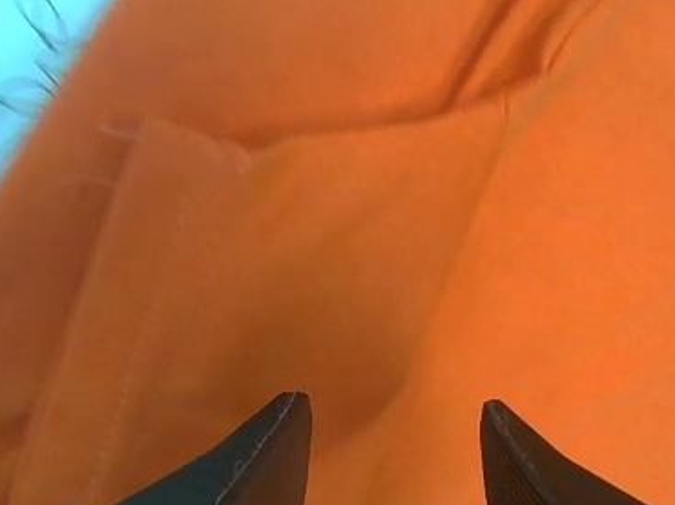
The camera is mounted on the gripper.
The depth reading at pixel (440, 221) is 15.8 cm.
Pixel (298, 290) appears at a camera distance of 15.8 cm.
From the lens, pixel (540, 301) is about 18.7 cm away.
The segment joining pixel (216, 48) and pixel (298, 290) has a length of 5.3 cm.
